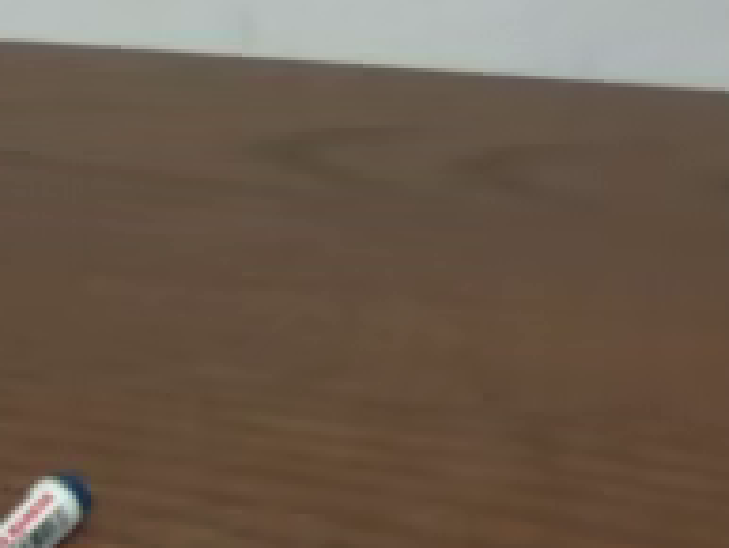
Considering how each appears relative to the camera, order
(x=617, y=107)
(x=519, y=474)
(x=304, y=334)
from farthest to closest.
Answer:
(x=617, y=107) → (x=304, y=334) → (x=519, y=474)

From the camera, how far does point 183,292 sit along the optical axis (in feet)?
1.446

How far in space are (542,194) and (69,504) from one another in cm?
26.4

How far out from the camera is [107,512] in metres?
0.345

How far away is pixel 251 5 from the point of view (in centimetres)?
60.5

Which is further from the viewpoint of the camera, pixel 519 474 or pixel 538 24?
pixel 538 24

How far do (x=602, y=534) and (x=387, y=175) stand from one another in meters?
0.214

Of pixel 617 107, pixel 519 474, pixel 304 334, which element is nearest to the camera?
pixel 519 474

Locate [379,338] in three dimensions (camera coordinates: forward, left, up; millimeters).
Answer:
(428, -4, -22)

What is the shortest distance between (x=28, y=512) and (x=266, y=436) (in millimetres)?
83

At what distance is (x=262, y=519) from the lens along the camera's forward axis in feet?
1.142

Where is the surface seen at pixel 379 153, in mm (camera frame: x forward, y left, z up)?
(544, -5, 54)

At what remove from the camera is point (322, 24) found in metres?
0.610

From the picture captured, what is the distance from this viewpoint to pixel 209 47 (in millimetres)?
618

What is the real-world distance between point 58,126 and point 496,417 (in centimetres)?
25.8

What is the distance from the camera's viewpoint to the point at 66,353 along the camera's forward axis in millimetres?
405

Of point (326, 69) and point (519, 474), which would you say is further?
point (326, 69)

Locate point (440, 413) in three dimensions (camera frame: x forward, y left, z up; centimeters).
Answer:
(39.5, -2.3, -4.4)

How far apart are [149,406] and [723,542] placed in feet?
0.571

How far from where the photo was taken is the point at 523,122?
1.905ft

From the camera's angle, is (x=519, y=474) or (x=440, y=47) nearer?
(x=519, y=474)

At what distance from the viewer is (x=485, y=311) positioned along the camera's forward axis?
0.447 metres

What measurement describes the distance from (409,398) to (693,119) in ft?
0.880
